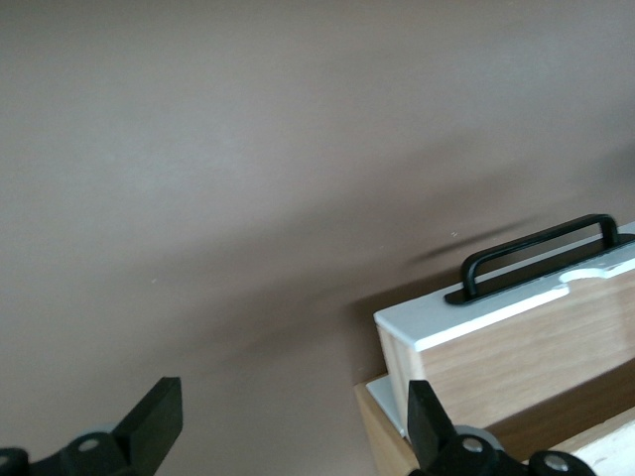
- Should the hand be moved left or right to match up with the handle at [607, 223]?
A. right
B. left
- A
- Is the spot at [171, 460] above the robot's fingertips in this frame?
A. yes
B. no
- B
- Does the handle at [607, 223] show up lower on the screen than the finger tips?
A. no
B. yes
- A
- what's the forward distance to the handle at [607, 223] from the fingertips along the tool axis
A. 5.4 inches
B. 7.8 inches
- B
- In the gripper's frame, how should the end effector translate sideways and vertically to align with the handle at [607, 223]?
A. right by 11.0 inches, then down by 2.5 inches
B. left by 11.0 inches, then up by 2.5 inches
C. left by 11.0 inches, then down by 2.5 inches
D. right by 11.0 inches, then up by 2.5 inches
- D
